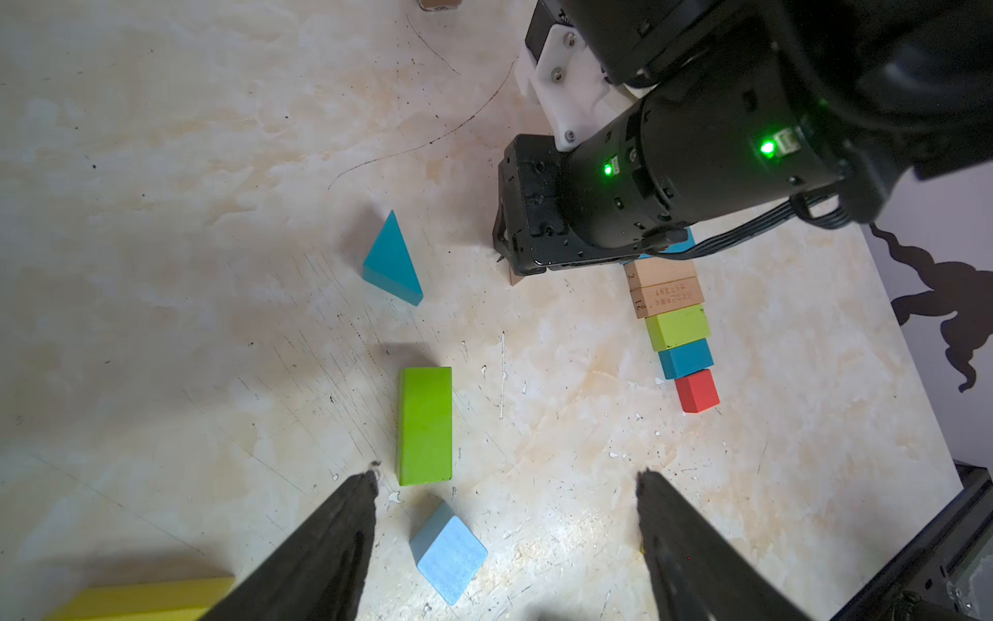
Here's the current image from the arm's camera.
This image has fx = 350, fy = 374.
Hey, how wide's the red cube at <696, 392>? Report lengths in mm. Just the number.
34
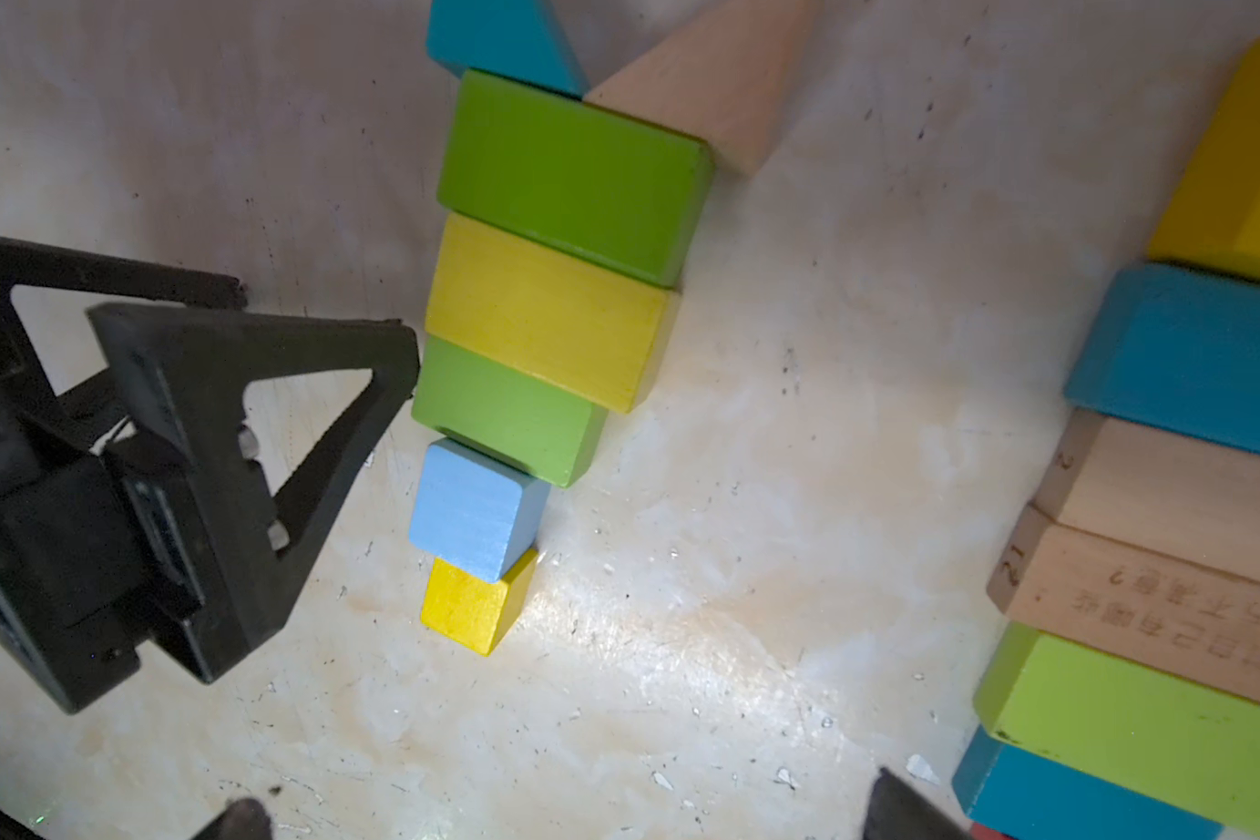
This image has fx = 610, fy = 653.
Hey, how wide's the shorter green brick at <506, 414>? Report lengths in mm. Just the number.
23
